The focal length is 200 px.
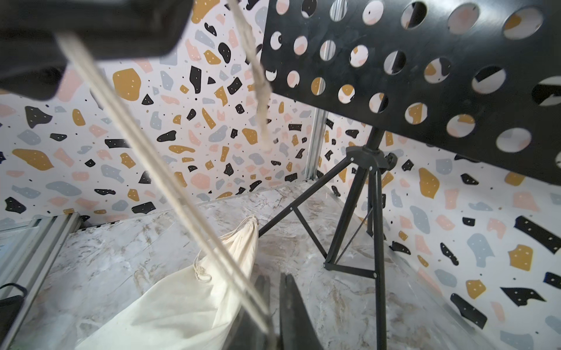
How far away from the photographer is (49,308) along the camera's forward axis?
13.37 inches

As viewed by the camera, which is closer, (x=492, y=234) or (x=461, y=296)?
(x=492, y=234)

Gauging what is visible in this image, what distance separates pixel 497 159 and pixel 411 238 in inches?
13.41

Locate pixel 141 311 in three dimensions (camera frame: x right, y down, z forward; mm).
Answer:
(-188, 179, 274)

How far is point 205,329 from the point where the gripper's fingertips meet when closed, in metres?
0.247

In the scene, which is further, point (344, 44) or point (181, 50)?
point (181, 50)

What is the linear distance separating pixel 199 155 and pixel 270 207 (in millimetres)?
258

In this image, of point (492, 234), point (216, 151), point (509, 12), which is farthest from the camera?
point (216, 151)

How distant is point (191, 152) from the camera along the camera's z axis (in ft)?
1.892

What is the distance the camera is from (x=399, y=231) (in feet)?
1.662

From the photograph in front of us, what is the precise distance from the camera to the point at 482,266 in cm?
36.6

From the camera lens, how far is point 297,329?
0.062 m

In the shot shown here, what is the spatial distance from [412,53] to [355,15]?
82mm

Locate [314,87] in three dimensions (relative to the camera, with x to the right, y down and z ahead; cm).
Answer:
(5.7, -12.0, 29.0)

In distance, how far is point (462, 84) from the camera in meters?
0.201

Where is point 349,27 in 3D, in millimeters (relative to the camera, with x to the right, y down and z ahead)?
(92, -172, 247)

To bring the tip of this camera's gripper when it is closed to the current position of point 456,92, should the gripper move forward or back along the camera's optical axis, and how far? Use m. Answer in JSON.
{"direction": "forward", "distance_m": 0.109}

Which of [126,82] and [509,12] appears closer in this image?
[509,12]

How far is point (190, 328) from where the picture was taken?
263 millimetres

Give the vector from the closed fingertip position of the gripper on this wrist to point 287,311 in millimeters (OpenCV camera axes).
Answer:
(4, -5, -25)

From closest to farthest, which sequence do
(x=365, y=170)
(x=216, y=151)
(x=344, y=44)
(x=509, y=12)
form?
(x=509, y=12) → (x=344, y=44) → (x=365, y=170) → (x=216, y=151)

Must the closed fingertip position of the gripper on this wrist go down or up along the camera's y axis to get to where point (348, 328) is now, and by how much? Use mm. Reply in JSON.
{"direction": "down", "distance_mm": 207}

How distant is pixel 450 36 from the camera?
197mm

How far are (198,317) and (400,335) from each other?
0.347m

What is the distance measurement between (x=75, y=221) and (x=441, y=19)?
0.792 metres

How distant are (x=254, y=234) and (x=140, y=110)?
1.335ft

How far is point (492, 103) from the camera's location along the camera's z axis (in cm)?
19.2
